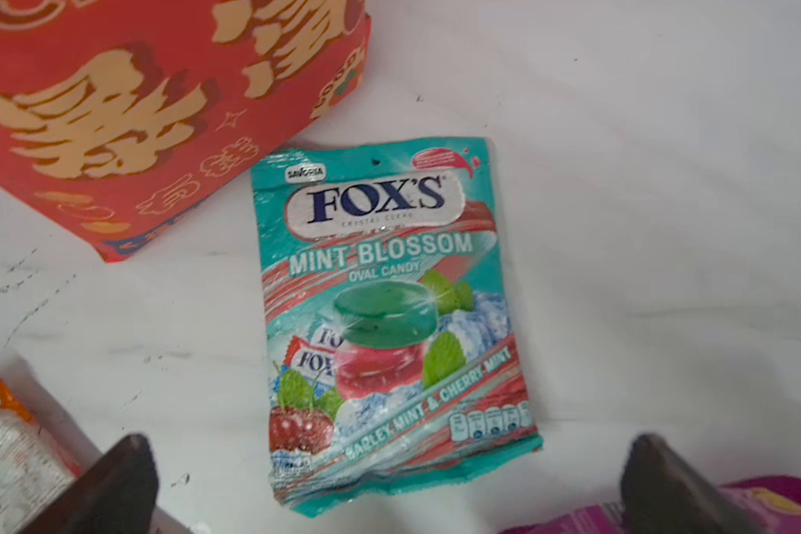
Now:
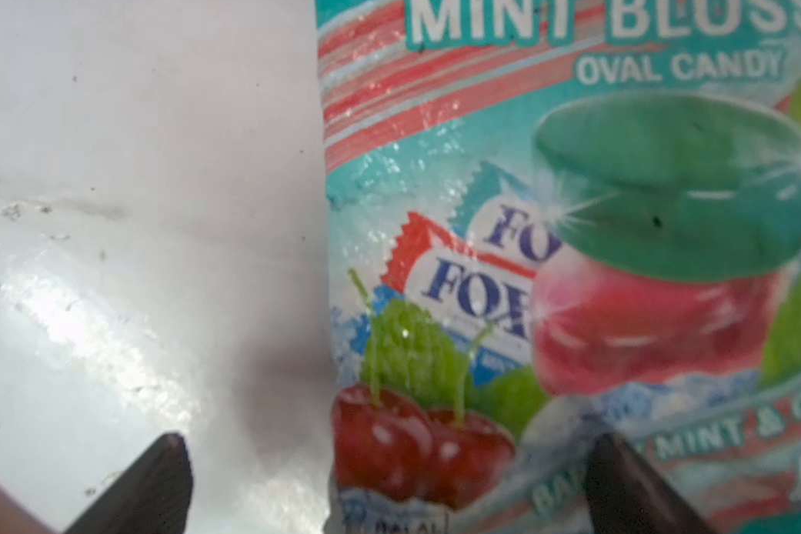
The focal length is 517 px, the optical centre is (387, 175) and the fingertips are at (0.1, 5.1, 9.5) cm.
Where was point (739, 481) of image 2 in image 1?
[429, 434]
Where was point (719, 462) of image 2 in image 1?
[418, 426]
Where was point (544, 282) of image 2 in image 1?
[338, 354]
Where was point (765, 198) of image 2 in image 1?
[416, 314]
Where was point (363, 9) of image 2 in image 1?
[275, 264]
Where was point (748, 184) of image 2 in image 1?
[409, 310]
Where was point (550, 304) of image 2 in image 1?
[340, 362]
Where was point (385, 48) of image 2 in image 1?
[282, 277]
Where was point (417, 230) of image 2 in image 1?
[295, 342]
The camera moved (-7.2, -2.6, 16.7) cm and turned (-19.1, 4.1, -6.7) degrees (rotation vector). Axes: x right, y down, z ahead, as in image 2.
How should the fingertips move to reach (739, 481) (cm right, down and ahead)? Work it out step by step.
Same point in image 1: (429, 434)
Lens distortion: small
Without the rotation = (429, 434) rotated by (19.1, -4.1, 6.7) degrees = (371, 244)
Parallax in x = 371 - 739 = -368 px
Pixels from centre = 371 - 387 = -16 px
Depth = (focal length * move right - pixels from centre * move ahead) / parallax = (517 * (-7.2) - (-16) * 16.7) / (-368) = (-3722.4 - (-267.2)) / (-368) = -3455.2 / (-368) = 9.4 cm
Right of the camera: about 6.4 cm
Down from the camera: about 5.2 cm
From the fingertips = (right, down, depth) - fingertips = (6.4, 5.2, 9.4) - (0.1, 5.1, 9.5) = (6.3, 0.1, -0.1) cm
Between the fingers? no
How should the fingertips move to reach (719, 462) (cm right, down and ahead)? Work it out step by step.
Same point in image 1: (418, 426)
Lens distortion: small
Without the rotation = (418, 426) rotated by (19.1, -4.1, 6.7) degrees = (362, 237)
Parallax in x = 362 - 719 = -357 px
Pixels from centre = 362 - 387 = -25 px
Depth = (focal length * move right - pixels from centre * move ahead) / parallax = (517 * (-7.2) - (-25) * 16.7) / (-357) = (-3722.4 - (-417.5)) / (-357) = -3304.9 / (-357) = 9.3 cm
Right of the camera: about 6.0 cm
Down from the camera: about 4.8 cm
From the fingertips = (right, down, depth) - fingertips = (6.0, 4.8, 9.3) - (0.1, 5.1, 9.5) = (5.9, -0.3, -0.2) cm
Between the fingers? no
